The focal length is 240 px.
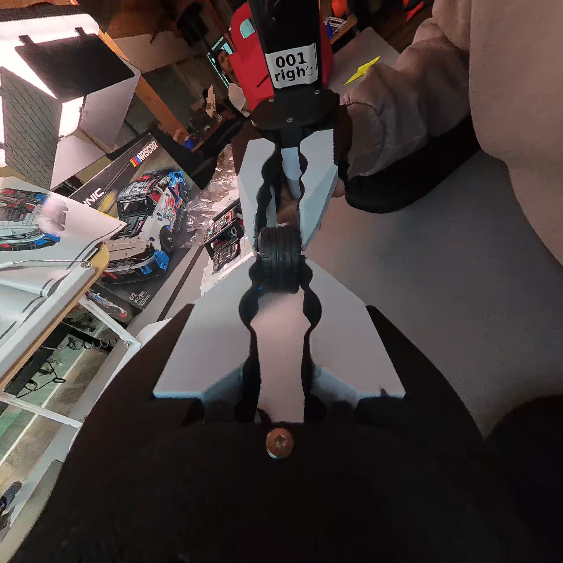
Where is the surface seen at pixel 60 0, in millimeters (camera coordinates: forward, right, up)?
(2478, -2315, 2949)

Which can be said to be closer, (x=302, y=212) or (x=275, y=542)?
(x=275, y=542)

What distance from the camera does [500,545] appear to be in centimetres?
4.0

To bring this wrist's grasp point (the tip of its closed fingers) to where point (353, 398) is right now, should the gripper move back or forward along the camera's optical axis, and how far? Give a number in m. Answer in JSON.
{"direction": "back", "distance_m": 0.089}

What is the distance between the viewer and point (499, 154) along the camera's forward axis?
0.599 ft

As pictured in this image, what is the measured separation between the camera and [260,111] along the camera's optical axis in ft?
0.67

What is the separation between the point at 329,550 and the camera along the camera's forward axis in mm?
38

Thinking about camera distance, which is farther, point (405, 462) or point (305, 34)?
point (305, 34)

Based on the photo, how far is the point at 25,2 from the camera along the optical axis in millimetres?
2530

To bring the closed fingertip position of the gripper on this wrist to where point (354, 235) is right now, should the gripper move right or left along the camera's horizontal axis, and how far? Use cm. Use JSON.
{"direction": "right", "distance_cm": 9.2}

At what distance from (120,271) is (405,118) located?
610 mm

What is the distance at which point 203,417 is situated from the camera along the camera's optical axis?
0.06 metres

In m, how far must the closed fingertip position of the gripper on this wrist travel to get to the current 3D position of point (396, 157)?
0.21

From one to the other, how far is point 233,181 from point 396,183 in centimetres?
43.7

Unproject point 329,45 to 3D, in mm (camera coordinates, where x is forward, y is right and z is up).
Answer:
(937, 189, 935)

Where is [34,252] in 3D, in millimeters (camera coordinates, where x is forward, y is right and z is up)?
(327, -342, 40)

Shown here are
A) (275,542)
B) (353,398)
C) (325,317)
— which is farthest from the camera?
(325,317)

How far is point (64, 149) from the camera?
54.3cm

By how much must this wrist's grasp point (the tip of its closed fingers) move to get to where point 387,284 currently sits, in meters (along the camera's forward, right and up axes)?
(0.073, 0.101, -0.017)

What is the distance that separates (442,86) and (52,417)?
601 mm

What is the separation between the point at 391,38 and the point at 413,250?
15.609 ft

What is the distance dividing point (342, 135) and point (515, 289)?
0.16 m

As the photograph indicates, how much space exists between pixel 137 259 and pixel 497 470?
67.1cm

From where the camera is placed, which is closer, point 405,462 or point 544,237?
point 405,462

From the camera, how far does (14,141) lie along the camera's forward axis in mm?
412

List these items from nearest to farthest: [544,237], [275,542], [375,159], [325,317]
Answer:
[275,542]
[325,317]
[544,237]
[375,159]

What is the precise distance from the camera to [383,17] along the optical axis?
3805 millimetres
